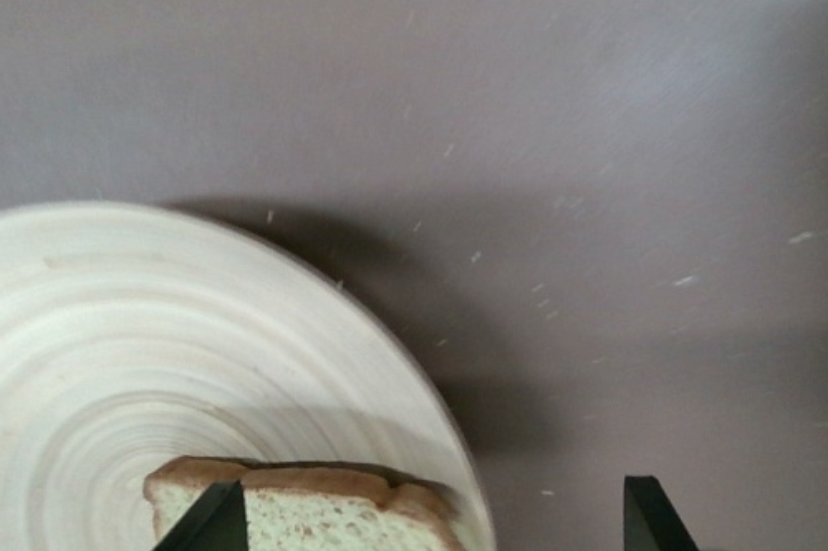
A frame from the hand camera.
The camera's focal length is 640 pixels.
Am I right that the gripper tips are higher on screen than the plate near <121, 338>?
No.
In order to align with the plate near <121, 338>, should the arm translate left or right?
Left, I think.
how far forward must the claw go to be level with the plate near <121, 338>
Roughly 10.5 cm.
